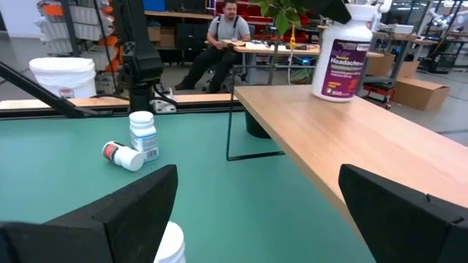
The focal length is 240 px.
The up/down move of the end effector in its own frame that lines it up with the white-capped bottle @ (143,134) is 90 millimetres down.
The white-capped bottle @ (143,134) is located 338 millimetres from the end effector's fingertips.
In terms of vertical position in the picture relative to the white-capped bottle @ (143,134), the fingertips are further down.
